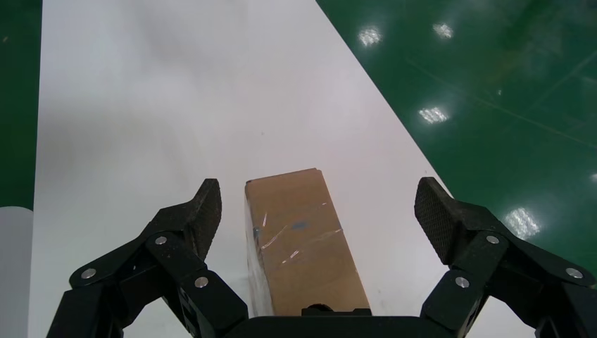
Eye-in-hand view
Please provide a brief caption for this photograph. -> Robotic gripper above a tabletop object
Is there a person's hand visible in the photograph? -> No, there is none.
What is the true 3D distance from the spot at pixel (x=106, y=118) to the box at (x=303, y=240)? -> approximately 0.464 m
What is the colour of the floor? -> Green
